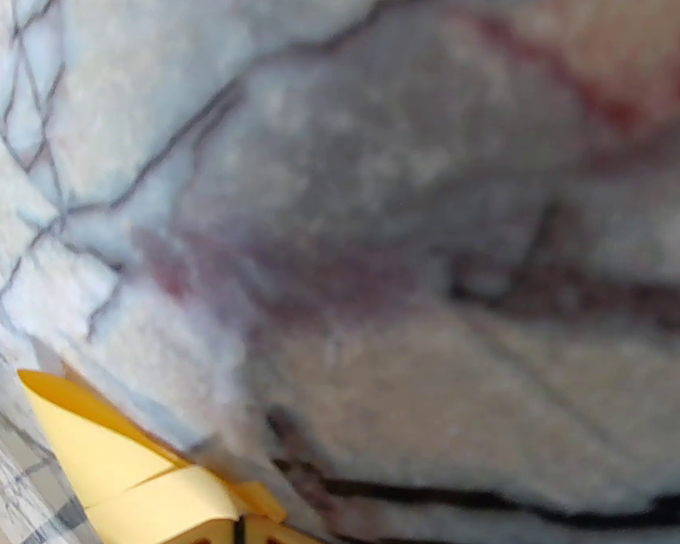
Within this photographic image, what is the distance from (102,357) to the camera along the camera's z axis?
0.10 meters

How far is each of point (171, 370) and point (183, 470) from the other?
0.03m

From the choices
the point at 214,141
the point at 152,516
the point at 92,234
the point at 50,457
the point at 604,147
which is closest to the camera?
the point at 604,147

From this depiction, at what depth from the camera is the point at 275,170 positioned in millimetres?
59

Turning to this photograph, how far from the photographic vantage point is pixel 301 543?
7.8 cm

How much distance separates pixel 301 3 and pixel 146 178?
0.04m

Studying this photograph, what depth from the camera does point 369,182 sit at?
5.3 centimetres

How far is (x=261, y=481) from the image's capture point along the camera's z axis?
8.6 centimetres

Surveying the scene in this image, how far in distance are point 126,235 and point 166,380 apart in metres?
0.03

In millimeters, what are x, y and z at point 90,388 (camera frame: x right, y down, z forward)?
(-58, 29, 115)

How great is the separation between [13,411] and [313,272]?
0.18m

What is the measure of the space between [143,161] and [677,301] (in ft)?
0.22

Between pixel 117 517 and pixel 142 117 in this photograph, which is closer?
pixel 142 117

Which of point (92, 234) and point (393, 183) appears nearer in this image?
point (393, 183)

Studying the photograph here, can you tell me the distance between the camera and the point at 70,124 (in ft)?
0.26

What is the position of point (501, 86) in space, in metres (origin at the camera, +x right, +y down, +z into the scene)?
(0.014, -0.015, 0.041)

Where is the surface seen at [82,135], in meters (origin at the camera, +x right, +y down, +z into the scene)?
(-0.041, -0.022, 0.077)

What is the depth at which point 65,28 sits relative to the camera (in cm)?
6.9

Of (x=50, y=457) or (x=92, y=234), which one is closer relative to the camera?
(x=92, y=234)

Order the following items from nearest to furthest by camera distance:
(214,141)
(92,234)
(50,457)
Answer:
(214,141) < (92,234) < (50,457)

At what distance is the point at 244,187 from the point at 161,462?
6.8cm

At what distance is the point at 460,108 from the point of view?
44 mm

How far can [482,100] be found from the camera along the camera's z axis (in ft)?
0.14
